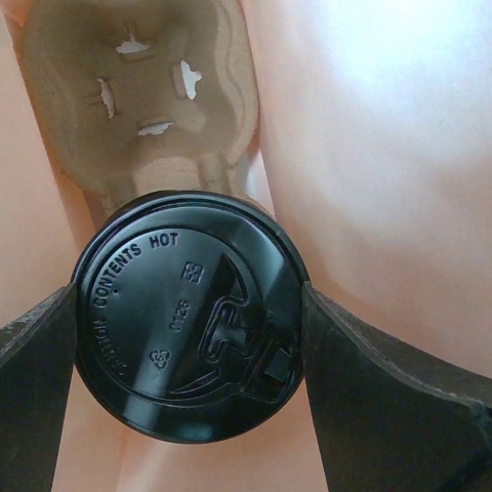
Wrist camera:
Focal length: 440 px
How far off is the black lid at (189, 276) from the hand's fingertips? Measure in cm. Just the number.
1.3
